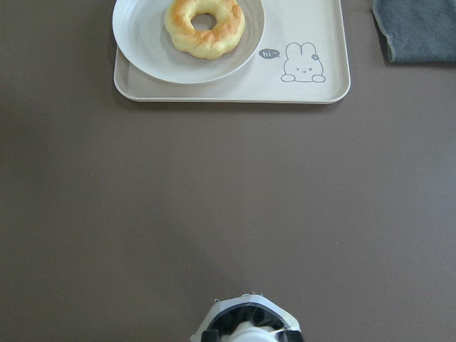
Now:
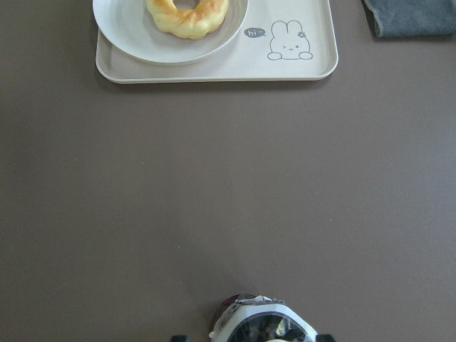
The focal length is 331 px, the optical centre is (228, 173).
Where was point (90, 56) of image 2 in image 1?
[108, 73]
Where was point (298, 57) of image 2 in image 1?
[311, 80]
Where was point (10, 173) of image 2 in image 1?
[28, 186]
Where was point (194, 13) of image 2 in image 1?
[211, 35]
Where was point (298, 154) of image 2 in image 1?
[307, 177]
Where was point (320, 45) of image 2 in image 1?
[333, 69]
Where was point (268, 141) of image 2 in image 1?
[279, 163]
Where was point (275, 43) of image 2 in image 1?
[289, 65]
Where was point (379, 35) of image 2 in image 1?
[391, 60]
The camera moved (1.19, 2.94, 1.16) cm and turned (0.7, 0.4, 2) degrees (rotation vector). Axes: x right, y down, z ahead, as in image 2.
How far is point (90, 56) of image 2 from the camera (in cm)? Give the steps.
In image 1: (108, 73)
Lens distortion: small
Without the rotation = (108, 73) rotated by (-0.7, -0.4, -2) degrees = (102, 81)
Disparity in y = 81 − 56 = 25 px
Pixels from centre = 81 − 173 = -92 px
Depth = (focal length × move down − pixels from centre × move ahead) / disparity = (331 × 2.94 − (-92) × 1.16) / 25 = (973.14 − (-106.72)) / 25 = 1079.86 / 25 = 43.2 cm
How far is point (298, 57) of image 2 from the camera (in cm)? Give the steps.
In image 1: (311, 80)
Lens distortion: small
Without the rotation = (311, 80) rotated by (-0.7, -0.4, -2) degrees = (305, 82)
Disparity in y = 82 − 57 = 25 px
Pixels from centre = 82 − 173 = -91 px
Depth = (focal length × move down − pixels from centre × move ahead) / disparity = (331 × 2.94 − (-91) × 1.16) / 25 = (973.14 − (-105.56)) / 25 = 1078.7 / 25 = 43.1 cm
